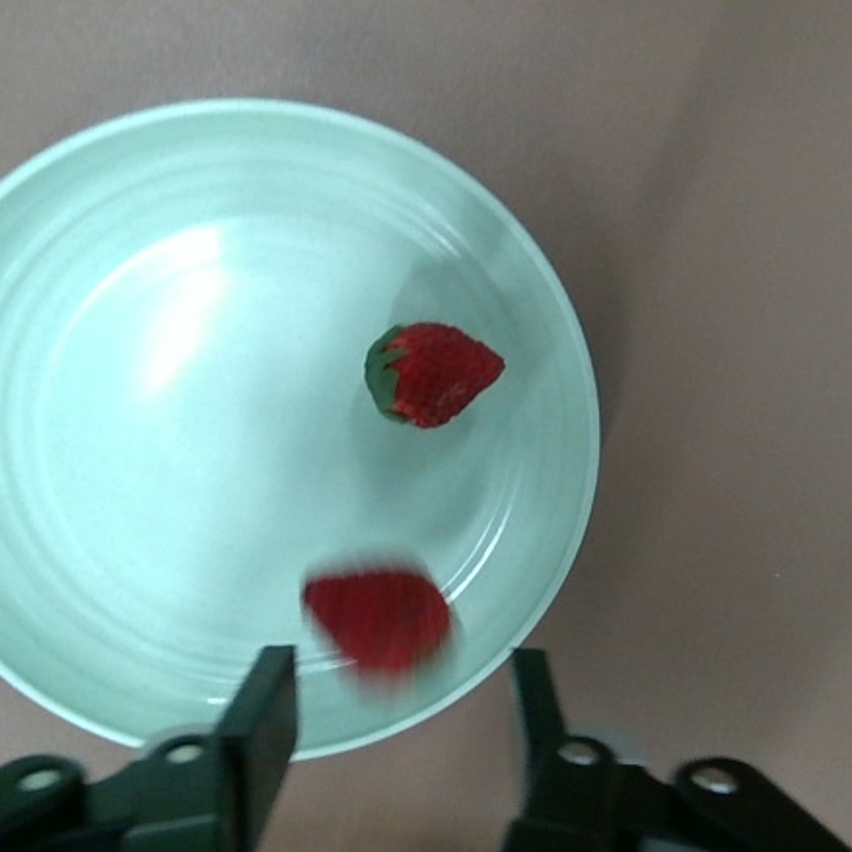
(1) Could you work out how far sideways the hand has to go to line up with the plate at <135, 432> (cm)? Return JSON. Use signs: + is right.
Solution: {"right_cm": -8.5}
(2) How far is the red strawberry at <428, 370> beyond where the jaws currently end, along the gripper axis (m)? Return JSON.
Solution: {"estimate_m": 0.047}
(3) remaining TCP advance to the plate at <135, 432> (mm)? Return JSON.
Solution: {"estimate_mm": 67}
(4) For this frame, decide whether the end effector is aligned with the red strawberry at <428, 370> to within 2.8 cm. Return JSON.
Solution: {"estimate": false}
